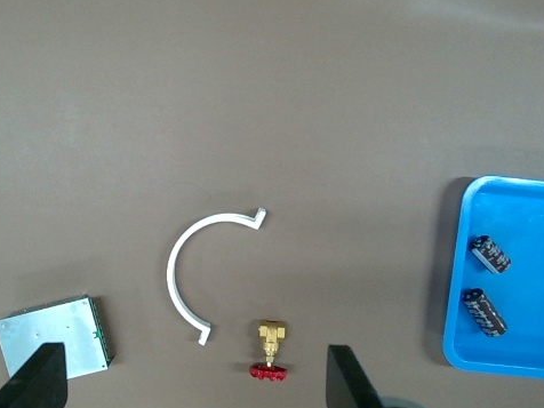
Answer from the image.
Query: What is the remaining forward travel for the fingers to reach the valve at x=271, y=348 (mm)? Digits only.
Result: 409
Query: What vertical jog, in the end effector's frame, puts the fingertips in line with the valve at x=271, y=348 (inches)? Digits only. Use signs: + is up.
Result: -6.6
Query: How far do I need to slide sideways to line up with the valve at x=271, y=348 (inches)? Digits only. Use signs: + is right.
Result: +2.8
